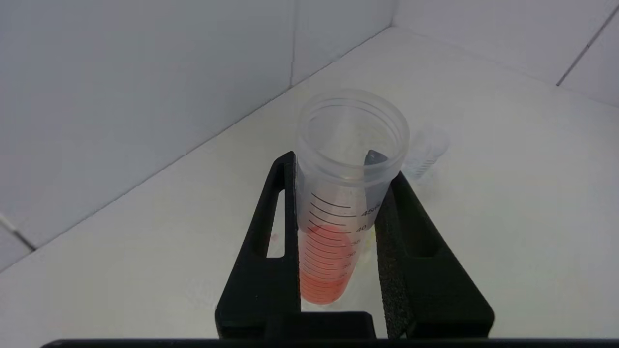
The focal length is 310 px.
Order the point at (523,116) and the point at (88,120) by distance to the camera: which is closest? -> The point at (88,120).
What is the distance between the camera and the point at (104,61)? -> 0.268 m.
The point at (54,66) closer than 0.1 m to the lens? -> No.
